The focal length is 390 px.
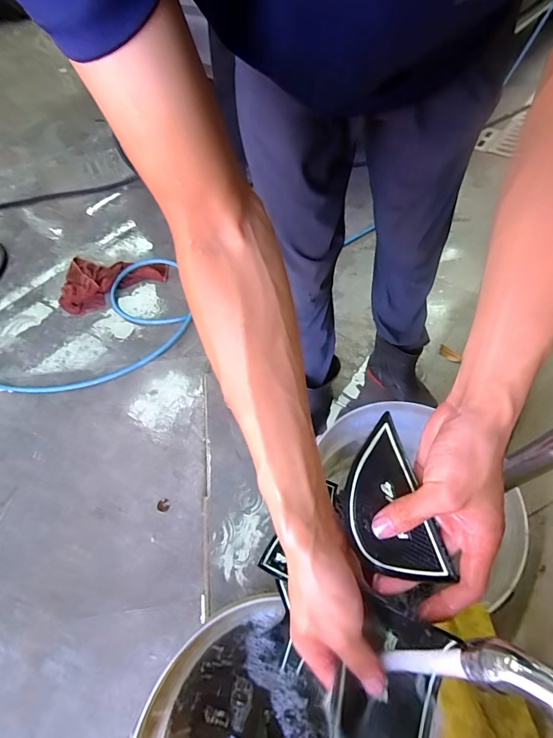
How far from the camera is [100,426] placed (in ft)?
3.53

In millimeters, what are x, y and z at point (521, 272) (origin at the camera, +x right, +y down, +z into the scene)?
(171, -69, 269)

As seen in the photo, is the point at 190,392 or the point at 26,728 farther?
the point at 190,392

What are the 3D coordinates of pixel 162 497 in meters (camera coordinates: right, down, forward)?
(-0.277, 0.306, 0.977)

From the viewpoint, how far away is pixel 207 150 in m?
0.23

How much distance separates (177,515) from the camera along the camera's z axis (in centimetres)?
95.1

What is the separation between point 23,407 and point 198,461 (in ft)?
1.74

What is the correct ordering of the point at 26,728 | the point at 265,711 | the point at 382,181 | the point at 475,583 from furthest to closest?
the point at 26,728 → the point at 382,181 → the point at 265,711 → the point at 475,583

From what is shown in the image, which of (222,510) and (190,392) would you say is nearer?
(222,510)

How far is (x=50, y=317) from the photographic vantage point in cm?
128.4

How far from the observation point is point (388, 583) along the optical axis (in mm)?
304

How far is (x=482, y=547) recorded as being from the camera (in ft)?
0.92

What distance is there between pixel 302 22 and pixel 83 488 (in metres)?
1.02

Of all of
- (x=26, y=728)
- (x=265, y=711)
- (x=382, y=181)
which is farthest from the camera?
(x=26, y=728)

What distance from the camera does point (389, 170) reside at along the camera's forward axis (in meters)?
0.62

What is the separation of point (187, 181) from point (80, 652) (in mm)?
955

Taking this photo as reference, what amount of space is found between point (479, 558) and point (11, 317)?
152.1 cm

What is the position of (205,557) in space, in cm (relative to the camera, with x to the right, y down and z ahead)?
(-14.9, 39.5, 85.3)

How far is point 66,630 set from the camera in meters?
0.83

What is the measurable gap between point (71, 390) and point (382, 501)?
1050 millimetres

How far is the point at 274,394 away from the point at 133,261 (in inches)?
53.68

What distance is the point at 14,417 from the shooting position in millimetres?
1095

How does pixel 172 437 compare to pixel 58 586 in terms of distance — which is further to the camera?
pixel 172 437
